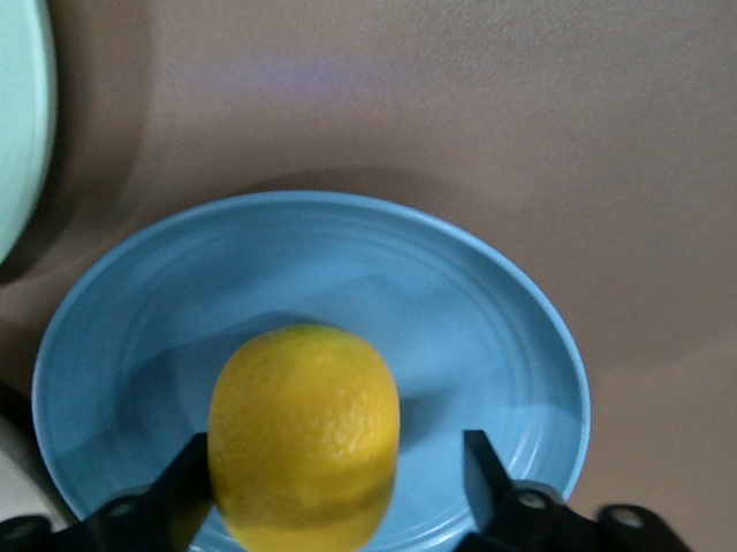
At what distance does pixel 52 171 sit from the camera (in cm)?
14.6

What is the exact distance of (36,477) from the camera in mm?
178

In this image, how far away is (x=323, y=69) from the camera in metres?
0.134

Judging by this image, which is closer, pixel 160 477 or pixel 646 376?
pixel 160 477

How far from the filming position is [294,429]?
0.124 meters

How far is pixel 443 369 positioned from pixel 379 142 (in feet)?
0.281

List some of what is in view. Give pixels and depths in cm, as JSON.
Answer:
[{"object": "yellow lemon", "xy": [305, 427], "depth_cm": 12.5}, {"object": "blue plate", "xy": [461, 300], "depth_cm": 15.5}]

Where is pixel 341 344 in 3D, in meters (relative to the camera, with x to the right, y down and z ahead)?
(-0.010, 0.021, 0.142)

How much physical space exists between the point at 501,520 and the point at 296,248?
97 millimetres

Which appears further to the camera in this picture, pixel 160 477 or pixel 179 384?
pixel 179 384

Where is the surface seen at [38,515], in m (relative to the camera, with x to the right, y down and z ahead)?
(-0.077, 0.055, 0.102)

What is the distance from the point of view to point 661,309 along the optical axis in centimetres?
16.7

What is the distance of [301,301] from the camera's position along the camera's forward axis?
0.157 metres

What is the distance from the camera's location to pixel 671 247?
6.17 inches

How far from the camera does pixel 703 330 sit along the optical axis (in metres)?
0.170

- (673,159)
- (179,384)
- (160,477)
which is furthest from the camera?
(179,384)

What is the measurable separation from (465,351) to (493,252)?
0.132 feet

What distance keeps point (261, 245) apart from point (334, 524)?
0.088 m
